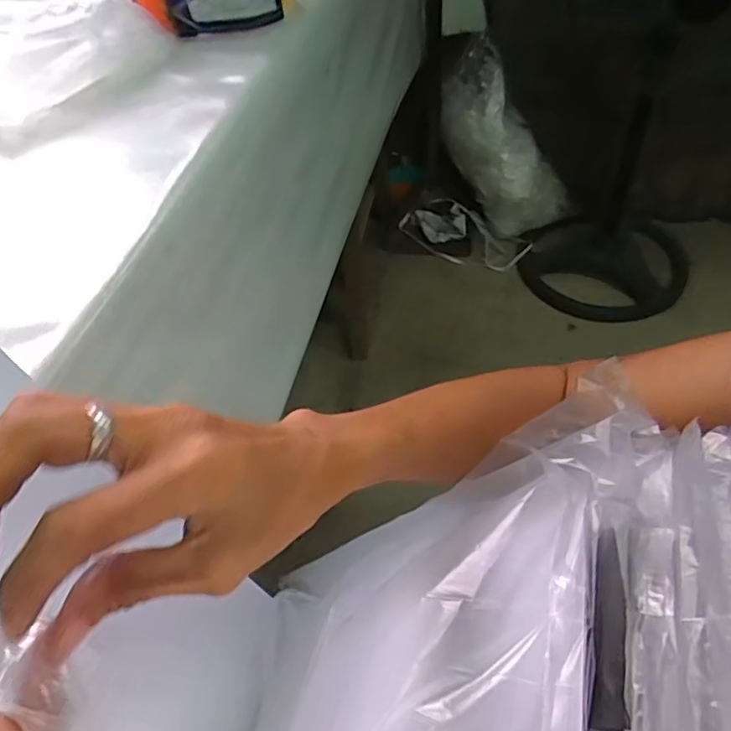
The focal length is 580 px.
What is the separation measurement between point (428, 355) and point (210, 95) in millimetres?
964

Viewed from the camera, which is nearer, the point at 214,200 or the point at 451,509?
the point at 451,509

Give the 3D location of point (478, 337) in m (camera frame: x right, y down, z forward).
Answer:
(0.279, -0.070, 1.445)

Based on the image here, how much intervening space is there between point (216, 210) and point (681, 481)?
15.87 inches

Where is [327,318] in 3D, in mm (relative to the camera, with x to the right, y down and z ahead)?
(-94, -115, 1443)

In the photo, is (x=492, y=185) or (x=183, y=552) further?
(x=492, y=185)

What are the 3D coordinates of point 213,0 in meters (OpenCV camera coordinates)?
(-0.158, -0.379, 0.605)

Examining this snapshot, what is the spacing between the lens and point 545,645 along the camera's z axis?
205 mm

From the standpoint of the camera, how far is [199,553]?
0.658ft

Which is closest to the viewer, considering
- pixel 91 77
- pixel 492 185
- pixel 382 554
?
pixel 382 554

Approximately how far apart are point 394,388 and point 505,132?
0.71 m

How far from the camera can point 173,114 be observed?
0.54 meters

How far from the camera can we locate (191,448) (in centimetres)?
18.5

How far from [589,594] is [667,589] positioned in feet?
0.08

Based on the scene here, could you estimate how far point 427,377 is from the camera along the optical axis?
1.41 metres

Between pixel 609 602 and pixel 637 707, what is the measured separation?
0.03 m

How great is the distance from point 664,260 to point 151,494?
5.088ft

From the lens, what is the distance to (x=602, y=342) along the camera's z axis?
1427 millimetres

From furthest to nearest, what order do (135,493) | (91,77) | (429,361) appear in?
(429,361) > (91,77) > (135,493)

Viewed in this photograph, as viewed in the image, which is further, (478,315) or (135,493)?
(478,315)

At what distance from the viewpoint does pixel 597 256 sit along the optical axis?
152.3 centimetres

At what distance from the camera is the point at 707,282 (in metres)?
1.46

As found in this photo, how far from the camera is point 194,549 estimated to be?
0.20 m
